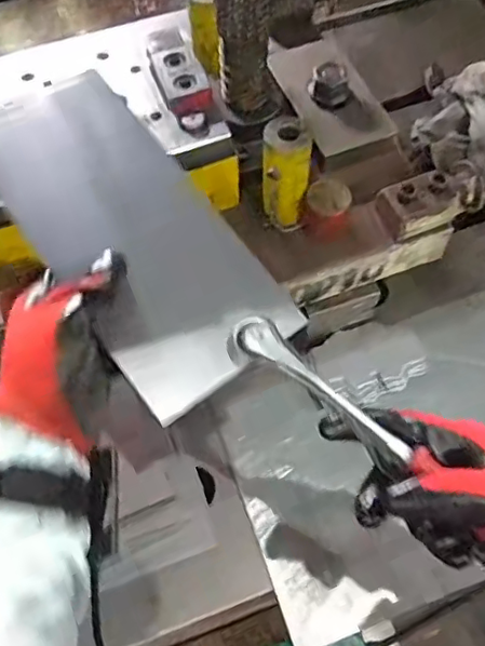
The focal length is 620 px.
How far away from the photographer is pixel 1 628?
0.30 m

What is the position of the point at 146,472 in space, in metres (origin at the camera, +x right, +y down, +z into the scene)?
(-0.080, 0.124, 0.512)

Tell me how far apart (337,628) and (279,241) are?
1.136 ft

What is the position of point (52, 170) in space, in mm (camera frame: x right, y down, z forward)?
(-133, -107, 429)

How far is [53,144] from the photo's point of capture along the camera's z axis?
42.7 cm

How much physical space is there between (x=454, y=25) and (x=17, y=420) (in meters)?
0.87

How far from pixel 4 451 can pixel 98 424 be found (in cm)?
6.5

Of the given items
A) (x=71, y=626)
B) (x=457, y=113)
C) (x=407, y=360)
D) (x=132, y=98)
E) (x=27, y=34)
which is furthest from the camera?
(x=27, y=34)

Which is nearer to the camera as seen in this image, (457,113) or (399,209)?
(399,209)

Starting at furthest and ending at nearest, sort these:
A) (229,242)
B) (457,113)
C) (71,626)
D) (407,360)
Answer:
(457,113)
(407,360)
(229,242)
(71,626)

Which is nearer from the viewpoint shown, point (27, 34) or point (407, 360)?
point (407, 360)

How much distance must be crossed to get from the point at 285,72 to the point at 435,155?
0.23m

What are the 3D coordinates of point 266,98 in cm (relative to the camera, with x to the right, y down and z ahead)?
(2.2, -21.0, 57.9)

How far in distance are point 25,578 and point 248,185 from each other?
385 mm

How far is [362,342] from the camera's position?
63.0cm

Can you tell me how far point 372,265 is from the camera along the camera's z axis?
1.900 feet

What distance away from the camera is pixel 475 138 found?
757mm

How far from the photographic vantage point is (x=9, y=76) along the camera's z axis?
563 millimetres

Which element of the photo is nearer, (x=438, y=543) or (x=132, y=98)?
(x=438, y=543)

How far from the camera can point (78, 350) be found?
355 mm

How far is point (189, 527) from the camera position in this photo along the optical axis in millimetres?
560

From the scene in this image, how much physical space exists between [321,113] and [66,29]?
0.84 m

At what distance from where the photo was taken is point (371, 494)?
38.8cm
